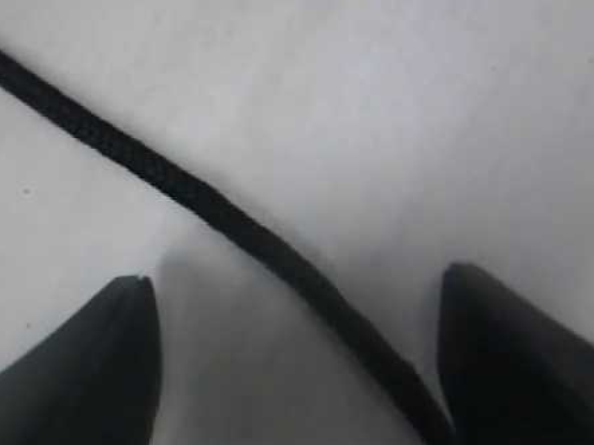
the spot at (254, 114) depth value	13.1 centimetres
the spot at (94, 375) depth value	8.6 centimetres
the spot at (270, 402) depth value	13.1 centimetres
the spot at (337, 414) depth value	13.0 centimetres
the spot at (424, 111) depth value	12.9 centimetres
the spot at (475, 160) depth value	12.8 centimetres
